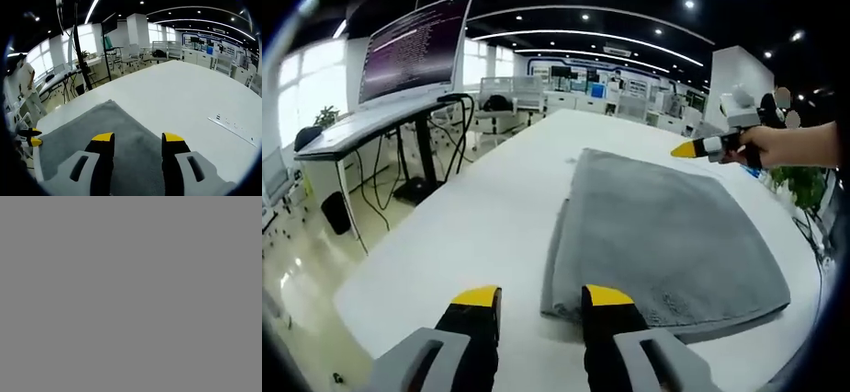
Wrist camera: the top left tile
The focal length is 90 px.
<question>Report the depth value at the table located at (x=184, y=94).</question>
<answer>Approximately 0.283 meters</answer>
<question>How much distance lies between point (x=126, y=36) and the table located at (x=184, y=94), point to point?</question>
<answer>Approximately 4.942 meters</answer>
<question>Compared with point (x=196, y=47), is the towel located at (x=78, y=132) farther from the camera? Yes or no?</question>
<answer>No</answer>
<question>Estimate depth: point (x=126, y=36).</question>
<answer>Approximately 3.970 meters</answer>
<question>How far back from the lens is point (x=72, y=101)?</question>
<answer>Approximately 0.333 meters</answer>
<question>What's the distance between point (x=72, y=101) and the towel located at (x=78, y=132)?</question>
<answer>Approximately 0.217 meters</answer>
